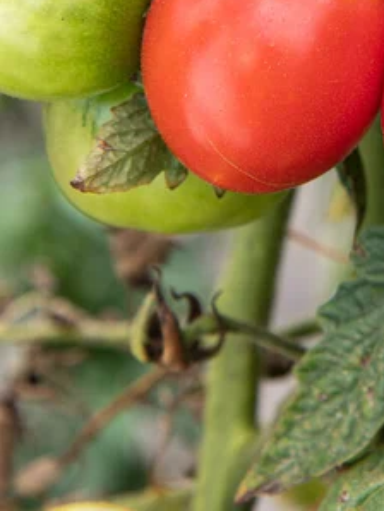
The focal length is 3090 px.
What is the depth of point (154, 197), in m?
0.811
